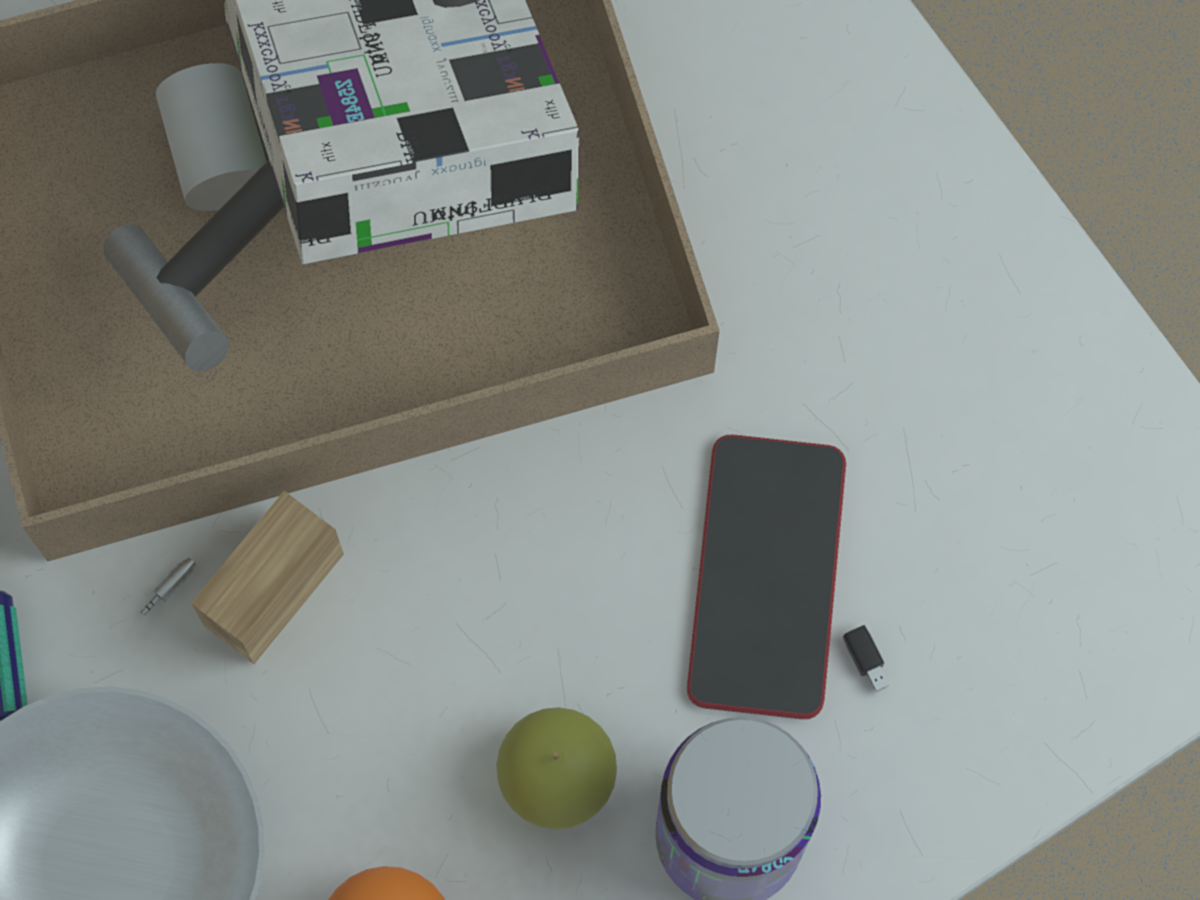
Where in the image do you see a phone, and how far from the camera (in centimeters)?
[767,577], 162.0 centimeters

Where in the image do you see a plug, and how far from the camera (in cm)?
(866,656), 160.2 cm

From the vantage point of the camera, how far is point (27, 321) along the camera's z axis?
1669 mm

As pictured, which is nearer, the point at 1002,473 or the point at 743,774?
the point at 743,774

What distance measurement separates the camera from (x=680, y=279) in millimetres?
1660

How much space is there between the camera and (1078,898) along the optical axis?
2.384m

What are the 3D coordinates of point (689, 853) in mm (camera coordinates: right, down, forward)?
(46, 206, 1455)

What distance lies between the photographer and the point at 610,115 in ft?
5.603

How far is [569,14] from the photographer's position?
67.98 inches

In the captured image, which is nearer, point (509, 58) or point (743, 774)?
point (743, 774)

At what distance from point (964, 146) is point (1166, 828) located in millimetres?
896

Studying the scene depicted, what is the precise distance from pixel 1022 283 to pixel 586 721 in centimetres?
37.8

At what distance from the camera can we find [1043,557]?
163.3 cm

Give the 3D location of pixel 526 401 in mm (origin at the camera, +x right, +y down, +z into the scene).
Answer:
(-42, -27, 1611)

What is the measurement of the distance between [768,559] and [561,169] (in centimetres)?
25.9

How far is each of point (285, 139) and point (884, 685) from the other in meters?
0.451

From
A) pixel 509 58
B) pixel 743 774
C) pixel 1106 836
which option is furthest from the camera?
pixel 1106 836

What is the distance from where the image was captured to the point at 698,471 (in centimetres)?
164.7

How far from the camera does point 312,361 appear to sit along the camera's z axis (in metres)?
1.662
